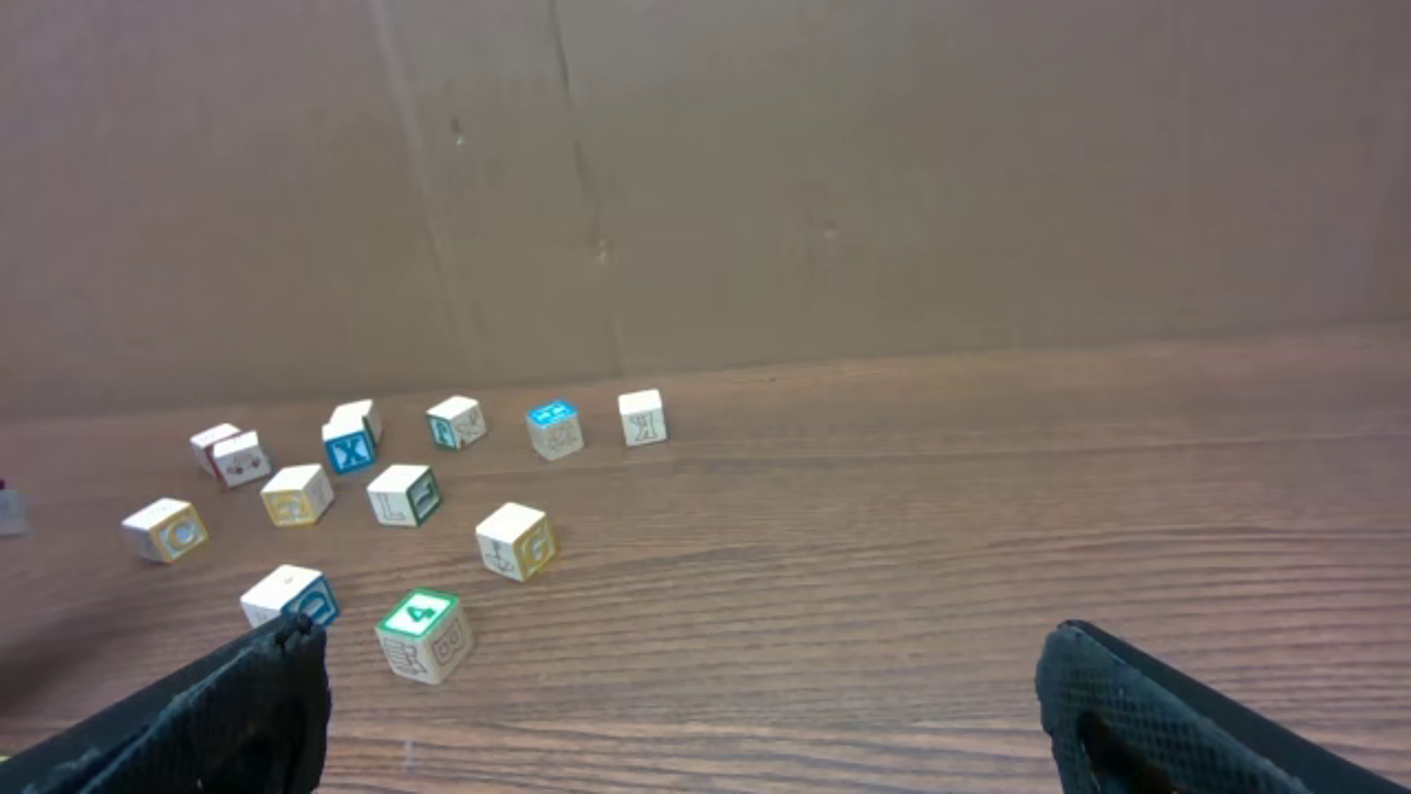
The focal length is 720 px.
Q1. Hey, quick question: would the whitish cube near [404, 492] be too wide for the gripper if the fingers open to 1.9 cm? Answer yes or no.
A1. yes

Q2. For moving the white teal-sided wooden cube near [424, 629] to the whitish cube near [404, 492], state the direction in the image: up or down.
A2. up

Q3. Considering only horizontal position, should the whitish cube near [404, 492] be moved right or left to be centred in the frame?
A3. right

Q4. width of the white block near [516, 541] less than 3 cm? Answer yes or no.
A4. no

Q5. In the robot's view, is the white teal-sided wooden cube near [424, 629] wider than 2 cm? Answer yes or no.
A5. yes

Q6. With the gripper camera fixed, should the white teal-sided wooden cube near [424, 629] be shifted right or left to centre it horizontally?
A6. right

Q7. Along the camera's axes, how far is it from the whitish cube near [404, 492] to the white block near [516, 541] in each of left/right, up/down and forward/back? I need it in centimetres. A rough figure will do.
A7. right 9, down 2, back 6

